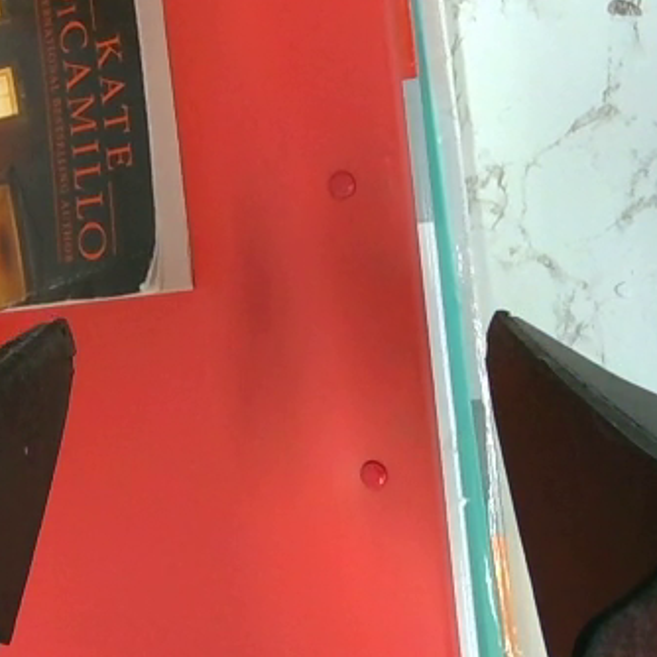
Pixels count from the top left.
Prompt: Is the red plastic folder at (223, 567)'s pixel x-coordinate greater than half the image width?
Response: No.

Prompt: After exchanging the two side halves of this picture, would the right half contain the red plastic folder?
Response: Yes.

